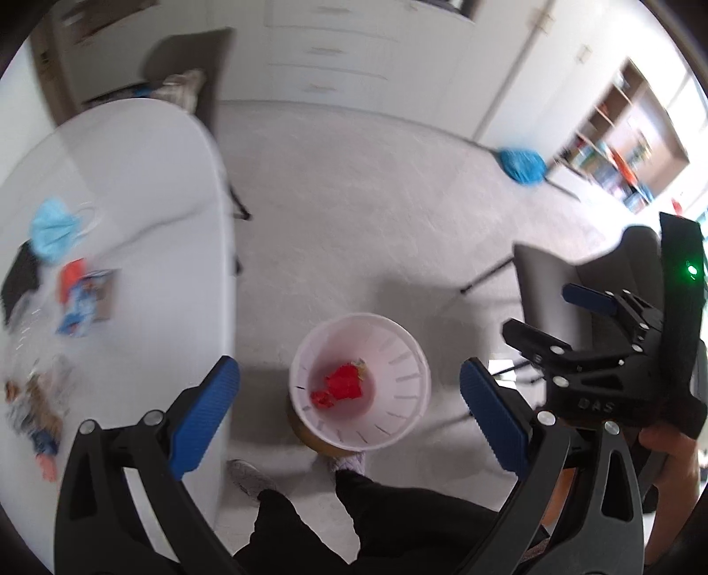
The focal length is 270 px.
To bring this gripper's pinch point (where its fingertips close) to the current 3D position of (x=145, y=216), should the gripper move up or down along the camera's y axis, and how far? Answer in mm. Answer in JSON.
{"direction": "up", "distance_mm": 127}

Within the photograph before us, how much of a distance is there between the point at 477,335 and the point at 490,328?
89 millimetres

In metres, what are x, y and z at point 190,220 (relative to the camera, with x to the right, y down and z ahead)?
(-0.189, -0.081, 0.280)

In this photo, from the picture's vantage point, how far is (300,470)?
783 mm

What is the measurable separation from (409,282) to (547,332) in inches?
24.54

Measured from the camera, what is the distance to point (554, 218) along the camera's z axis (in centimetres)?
165.6

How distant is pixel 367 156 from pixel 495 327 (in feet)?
3.834

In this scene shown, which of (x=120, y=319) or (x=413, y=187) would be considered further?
(x=413, y=187)

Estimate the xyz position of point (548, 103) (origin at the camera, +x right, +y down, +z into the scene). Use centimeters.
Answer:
(143.9, -132.9, 121.1)

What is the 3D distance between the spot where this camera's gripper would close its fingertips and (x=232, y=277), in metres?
0.189

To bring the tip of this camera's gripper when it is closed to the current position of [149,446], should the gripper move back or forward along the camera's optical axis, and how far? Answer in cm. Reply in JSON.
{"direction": "back", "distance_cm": 7.9}

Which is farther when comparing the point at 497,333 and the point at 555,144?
the point at 555,144

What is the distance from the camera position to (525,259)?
0.769 m

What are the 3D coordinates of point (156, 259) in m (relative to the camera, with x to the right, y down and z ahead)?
(-0.218, -0.032, 0.253)

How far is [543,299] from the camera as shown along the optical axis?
2.330 feet

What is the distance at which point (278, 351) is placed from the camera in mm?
951

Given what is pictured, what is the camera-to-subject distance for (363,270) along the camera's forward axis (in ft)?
3.766

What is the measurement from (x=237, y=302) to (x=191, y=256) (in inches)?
30.80

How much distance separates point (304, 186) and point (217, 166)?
40.40 inches

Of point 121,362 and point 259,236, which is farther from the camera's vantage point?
point 259,236

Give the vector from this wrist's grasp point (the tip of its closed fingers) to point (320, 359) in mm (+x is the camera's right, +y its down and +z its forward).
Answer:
(-64, 127, 474)

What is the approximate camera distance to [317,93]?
1.516 m

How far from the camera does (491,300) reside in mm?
1205

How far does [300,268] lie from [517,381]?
1.136m

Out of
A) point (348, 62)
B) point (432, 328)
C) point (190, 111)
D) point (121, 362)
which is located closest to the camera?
point (121, 362)

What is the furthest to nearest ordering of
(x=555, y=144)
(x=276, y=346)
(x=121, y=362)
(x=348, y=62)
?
(x=555, y=144) > (x=348, y=62) > (x=276, y=346) > (x=121, y=362)

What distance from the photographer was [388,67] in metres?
1.293
